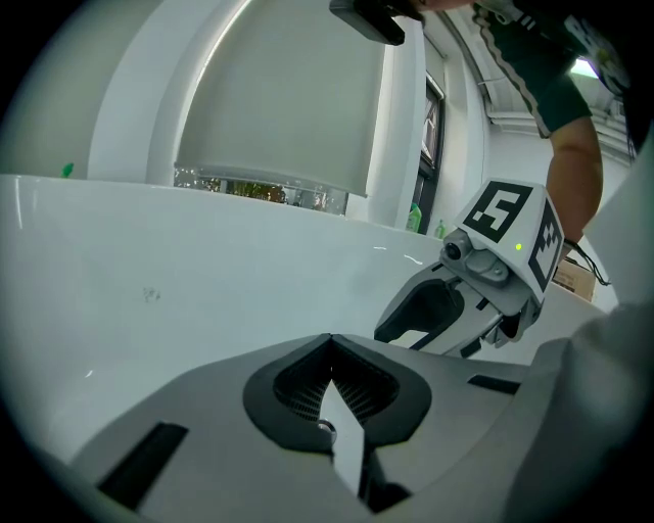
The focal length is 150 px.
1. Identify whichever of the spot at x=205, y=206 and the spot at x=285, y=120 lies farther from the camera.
The spot at x=285, y=120.
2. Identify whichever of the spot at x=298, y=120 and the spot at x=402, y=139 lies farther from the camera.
The spot at x=402, y=139.
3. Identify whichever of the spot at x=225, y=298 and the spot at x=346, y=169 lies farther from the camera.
The spot at x=346, y=169.
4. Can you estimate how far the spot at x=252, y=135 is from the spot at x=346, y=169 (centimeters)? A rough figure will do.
About 39 cm.
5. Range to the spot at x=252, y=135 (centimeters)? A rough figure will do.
About 40 cm.
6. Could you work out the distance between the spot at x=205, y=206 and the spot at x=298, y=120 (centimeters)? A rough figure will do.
About 48 cm.
